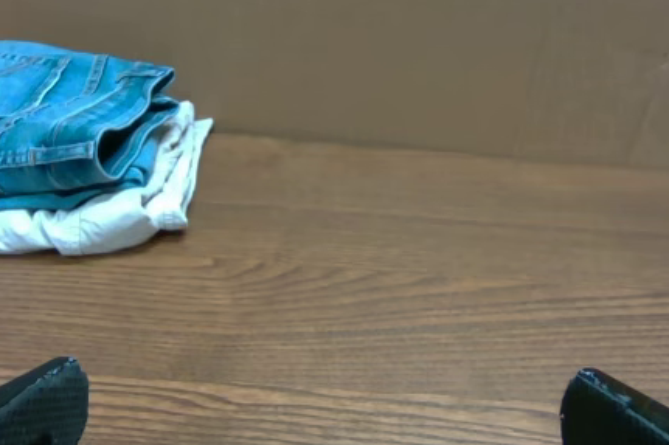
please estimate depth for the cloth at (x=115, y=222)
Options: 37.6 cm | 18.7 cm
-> 37.6 cm
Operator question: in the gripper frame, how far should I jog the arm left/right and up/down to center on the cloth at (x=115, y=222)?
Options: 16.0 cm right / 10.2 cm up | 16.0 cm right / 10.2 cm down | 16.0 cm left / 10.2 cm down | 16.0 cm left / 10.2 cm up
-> 16.0 cm left / 10.2 cm down
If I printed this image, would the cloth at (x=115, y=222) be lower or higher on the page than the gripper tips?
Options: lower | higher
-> higher
